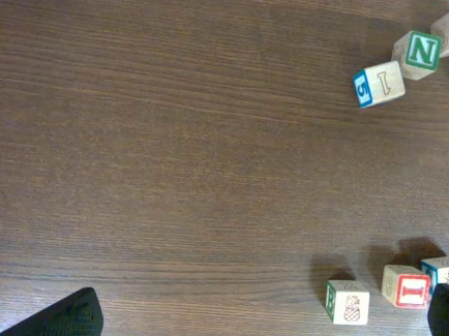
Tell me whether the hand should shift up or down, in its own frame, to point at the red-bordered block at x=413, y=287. It's down in the gripper's frame.
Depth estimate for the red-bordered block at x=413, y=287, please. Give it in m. Roughly 0.297 m.
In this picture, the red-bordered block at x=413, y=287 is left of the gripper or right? Right for the red-bordered block at x=413, y=287.
